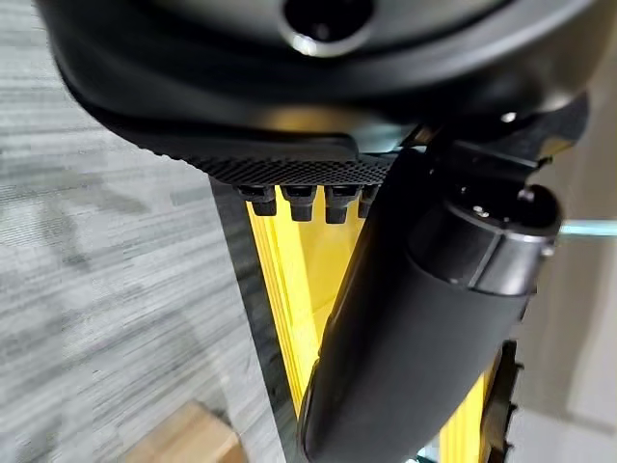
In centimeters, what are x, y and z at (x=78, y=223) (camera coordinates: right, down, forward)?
(-45.0, -4.6, 54.6)

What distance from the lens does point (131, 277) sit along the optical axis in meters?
0.63

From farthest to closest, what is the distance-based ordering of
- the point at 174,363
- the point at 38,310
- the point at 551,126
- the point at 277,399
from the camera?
1. the point at 277,399
2. the point at 174,363
3. the point at 38,310
4. the point at 551,126

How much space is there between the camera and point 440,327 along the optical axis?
0.06m

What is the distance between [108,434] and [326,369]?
2.650 ft

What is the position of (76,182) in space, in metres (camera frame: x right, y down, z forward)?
(-0.446, -0.119, 0.536)

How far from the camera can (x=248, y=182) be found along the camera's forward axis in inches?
3.96

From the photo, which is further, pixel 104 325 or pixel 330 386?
pixel 104 325

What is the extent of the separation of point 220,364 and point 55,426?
35.2 centimetres

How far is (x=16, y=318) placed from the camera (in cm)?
49.7

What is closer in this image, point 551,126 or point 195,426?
point 551,126

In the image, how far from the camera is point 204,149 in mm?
66

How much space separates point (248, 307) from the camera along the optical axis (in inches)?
34.67

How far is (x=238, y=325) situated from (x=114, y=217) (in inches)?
17.08

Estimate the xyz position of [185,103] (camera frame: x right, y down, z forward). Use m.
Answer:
(-0.024, -0.026, 0.052)

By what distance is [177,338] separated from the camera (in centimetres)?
72.3

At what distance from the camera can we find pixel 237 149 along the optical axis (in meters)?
0.06

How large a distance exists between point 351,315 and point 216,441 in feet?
2.31

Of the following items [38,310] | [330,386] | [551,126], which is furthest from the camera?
[38,310]

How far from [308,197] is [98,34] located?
0.11m

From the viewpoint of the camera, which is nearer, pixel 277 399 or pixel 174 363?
pixel 174 363

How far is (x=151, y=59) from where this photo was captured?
45 millimetres

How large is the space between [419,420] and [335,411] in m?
0.02
